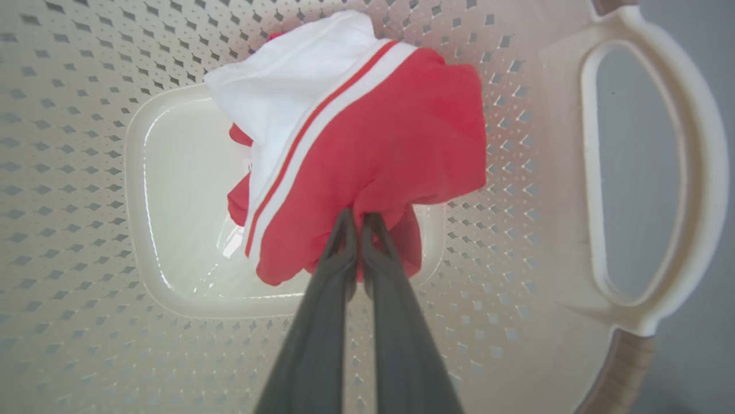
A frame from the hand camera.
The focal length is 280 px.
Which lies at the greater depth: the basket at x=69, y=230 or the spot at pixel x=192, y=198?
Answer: the spot at pixel x=192, y=198
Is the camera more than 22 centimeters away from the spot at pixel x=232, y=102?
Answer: no
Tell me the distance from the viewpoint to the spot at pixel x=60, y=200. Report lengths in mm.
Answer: 167 millimeters
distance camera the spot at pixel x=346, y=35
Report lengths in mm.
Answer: 167 millimeters
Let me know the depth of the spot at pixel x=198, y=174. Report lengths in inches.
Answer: 9.6 inches
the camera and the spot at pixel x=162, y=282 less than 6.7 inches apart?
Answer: no
